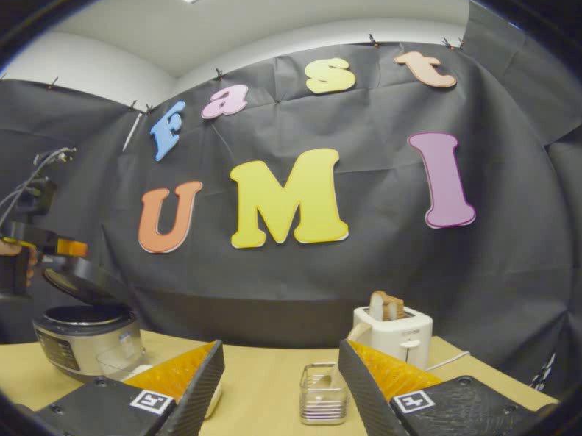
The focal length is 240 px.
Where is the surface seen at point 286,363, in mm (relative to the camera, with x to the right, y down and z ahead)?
(-6, 403, 497)

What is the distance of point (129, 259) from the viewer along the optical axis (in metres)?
0.83

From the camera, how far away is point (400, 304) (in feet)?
1.37

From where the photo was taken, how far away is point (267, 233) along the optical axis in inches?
27.54

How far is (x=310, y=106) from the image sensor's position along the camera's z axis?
2.605ft

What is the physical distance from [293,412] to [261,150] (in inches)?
32.08

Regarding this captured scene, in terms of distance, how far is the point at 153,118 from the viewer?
3.825ft

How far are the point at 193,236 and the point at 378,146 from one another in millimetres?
675

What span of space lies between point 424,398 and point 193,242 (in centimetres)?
82.0

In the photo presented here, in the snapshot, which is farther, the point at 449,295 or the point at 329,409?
the point at 449,295

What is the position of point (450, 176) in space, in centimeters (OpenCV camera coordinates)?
(42.5, -14.8, 54.2)

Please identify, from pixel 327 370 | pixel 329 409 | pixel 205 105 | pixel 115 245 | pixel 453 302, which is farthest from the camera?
pixel 205 105

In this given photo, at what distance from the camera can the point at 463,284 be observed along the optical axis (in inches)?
20.21

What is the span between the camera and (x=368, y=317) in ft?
1.40

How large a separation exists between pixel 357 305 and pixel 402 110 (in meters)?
0.69

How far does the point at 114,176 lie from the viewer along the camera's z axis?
103.6cm

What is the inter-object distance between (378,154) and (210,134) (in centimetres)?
67.4

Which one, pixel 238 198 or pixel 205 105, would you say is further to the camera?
pixel 205 105

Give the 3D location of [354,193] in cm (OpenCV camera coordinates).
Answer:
(17.0, -7.9, 63.8)

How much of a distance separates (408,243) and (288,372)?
0.46 meters

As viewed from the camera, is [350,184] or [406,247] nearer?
[406,247]

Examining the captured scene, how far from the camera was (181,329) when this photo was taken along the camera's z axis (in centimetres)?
70.9

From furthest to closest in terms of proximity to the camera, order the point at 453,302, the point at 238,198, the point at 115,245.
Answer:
1. the point at 115,245
2. the point at 238,198
3. the point at 453,302
